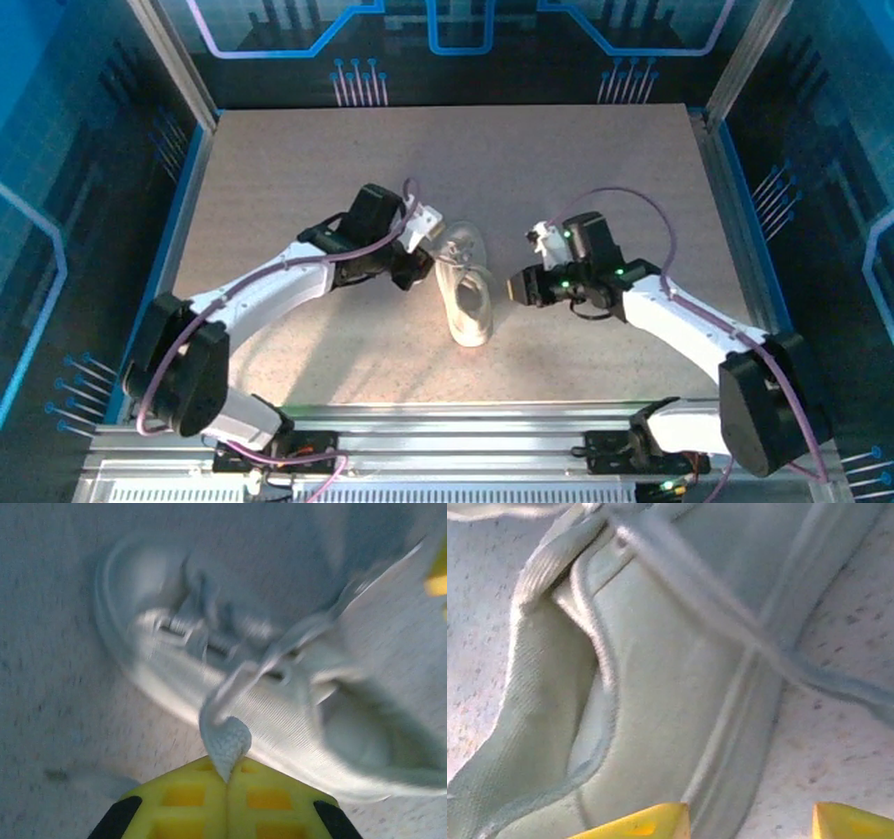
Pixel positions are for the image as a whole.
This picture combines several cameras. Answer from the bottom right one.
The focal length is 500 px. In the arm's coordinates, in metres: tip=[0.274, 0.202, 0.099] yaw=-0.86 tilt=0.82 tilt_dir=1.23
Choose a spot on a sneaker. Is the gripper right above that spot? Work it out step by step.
Sneaker: at (678, 679)
Spot straight below the gripper: (873, 795)
Offset right in the picture ≈ -0.039 m
Offset up in the picture ≈ 0.036 m
Picture right, in the arm's axes = (cos(yaw), sin(yaw)) = (cos(-0.86), sin(-0.86)) = (0.652, -0.758)
Picture up, in the arm's axes = (-sin(yaw), cos(yaw)) = (0.758, 0.652)
Move = offset right × picture right + offset up × picture up = -0.039 × (0.652, -0.758) + 0.036 × (0.758, 0.652) = (0.002, 0.053) m
Goal = tip + move = (0.274, 0.202) + (0.002, 0.053) = (0.276, 0.255) m
Distance to move = √(0.002² + 0.053²) = 0.053 m
Lined up (within 0.02 m)? 0.053 ≥ 0.02, so no
